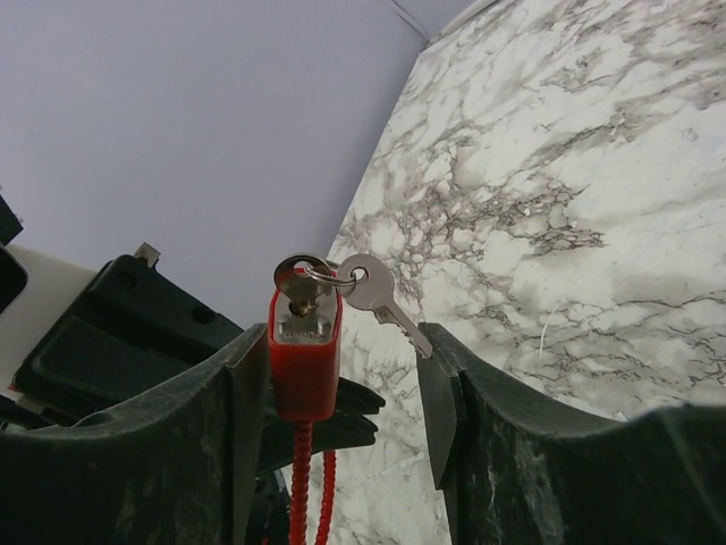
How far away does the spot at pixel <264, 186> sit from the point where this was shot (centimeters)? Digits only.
77.2
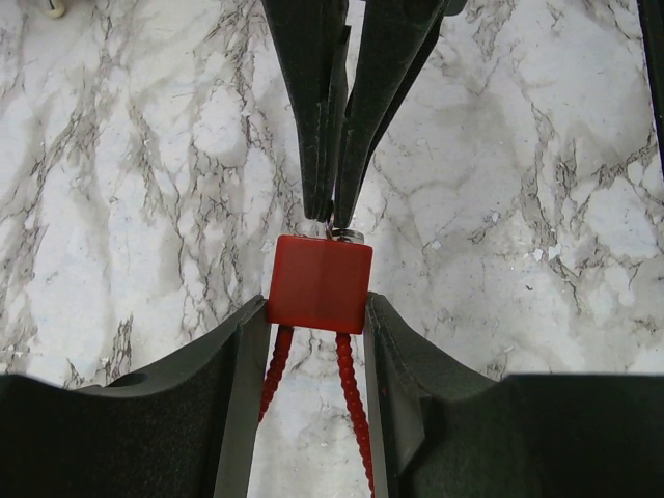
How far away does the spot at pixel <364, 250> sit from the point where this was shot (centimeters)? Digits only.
13.5
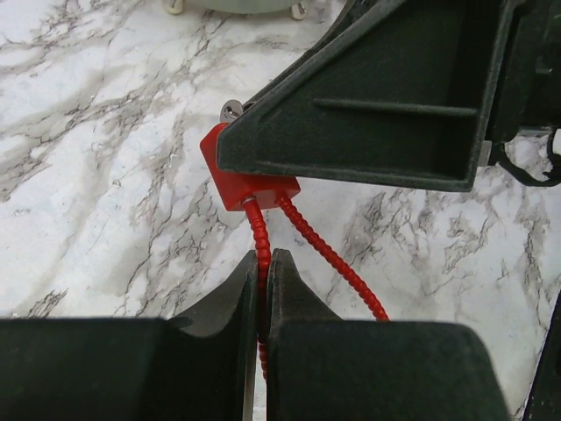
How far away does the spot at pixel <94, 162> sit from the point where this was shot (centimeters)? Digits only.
31.9
